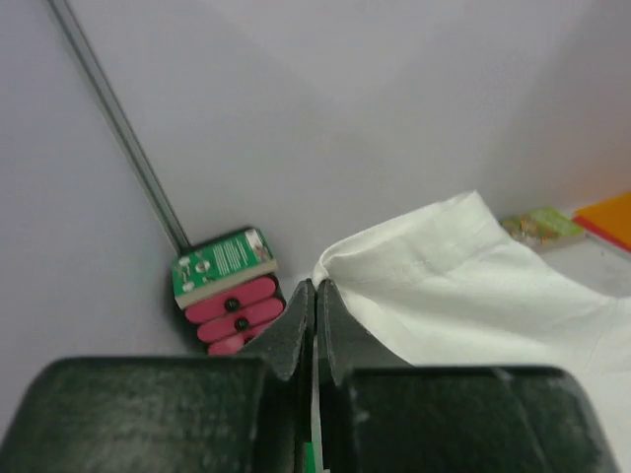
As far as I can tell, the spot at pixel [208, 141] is 30.5 in from the camera.
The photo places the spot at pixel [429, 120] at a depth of 31.9 in.
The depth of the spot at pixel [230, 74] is 27.9 in.
